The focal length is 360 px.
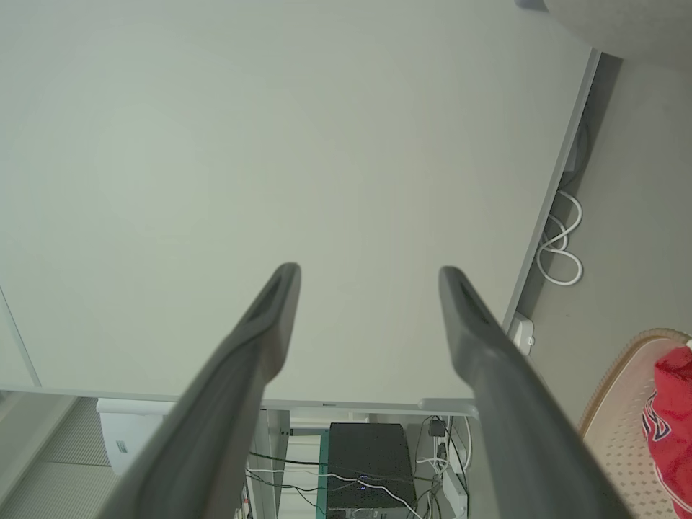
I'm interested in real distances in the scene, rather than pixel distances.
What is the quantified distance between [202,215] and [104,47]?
12.18 inches

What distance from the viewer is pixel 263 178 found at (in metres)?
0.680

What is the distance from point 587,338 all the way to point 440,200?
1.318ft

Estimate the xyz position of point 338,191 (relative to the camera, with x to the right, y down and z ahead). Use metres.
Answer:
(-0.015, -0.134, 0.693)

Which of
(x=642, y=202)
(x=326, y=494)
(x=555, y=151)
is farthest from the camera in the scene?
(x=326, y=494)

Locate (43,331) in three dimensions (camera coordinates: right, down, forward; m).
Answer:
(-0.699, 0.166, 0.843)

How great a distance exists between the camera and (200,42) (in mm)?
574

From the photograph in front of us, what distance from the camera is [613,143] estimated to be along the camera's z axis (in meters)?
0.611

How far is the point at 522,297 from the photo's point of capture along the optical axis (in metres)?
0.909

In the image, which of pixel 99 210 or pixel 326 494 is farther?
pixel 326 494

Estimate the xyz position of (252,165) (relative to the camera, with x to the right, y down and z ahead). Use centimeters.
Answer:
(-17.3, -17.5, 66.8)

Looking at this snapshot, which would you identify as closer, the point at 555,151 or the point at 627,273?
the point at 627,273

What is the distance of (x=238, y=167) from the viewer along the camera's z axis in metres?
0.670

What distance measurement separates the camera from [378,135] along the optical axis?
25.33 inches

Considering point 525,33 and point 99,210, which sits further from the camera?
point 99,210

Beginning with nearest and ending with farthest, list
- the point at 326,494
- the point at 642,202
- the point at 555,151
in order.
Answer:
1. the point at 642,202
2. the point at 555,151
3. the point at 326,494

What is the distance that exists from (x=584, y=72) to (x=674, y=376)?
0.530m

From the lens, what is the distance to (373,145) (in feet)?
2.140

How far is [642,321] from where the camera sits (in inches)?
20.93

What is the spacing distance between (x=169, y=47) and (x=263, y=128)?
18.6 cm

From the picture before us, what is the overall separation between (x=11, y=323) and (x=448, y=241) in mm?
1012

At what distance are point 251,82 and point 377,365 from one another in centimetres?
69.4

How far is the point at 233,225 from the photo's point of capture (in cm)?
72.6
